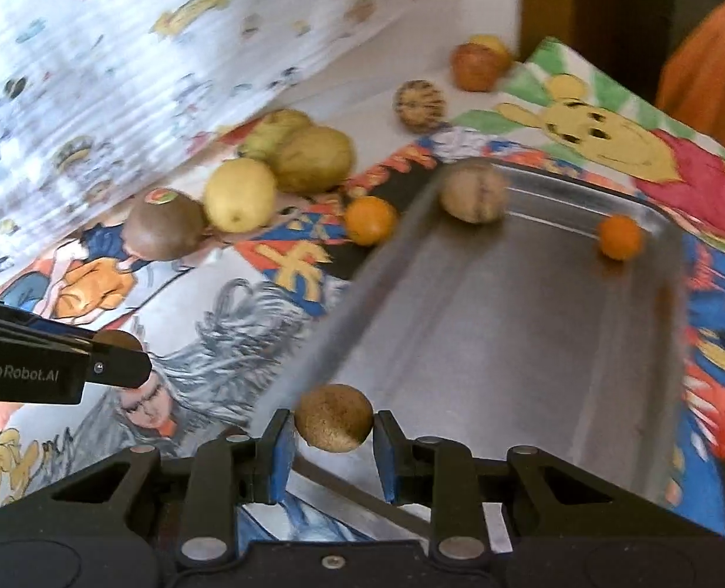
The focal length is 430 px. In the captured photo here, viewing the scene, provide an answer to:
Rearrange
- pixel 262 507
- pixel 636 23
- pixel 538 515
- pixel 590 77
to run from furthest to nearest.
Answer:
pixel 636 23
pixel 590 77
pixel 262 507
pixel 538 515

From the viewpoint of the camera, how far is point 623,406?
0.198 meters

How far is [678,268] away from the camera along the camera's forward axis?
243mm

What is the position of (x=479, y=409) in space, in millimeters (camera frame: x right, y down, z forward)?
(60, 58, 211)

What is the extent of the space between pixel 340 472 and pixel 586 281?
0.195 meters

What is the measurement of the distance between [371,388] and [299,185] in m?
0.174

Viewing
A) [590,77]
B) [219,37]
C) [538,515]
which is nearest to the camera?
[538,515]

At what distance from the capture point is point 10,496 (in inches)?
6.52

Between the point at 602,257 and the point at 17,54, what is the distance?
1.387 feet

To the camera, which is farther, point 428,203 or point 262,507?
point 428,203

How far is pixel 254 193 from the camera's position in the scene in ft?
0.952

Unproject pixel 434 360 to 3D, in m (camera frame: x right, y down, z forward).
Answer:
(0.039, 0.035, 0.233)

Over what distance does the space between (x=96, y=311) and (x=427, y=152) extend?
30.4cm

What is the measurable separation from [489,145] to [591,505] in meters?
0.369

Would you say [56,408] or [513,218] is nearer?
[56,408]

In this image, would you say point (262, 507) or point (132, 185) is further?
point (132, 185)

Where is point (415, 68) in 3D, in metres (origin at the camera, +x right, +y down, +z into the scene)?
(0.070, -0.283, 0.497)

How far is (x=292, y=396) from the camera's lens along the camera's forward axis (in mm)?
212

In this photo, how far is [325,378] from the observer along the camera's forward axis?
22.6cm

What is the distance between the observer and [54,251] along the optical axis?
12.35 inches

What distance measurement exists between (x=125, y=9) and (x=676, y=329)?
41.3cm

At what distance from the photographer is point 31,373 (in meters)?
0.111

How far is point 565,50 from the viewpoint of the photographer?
0.460 meters
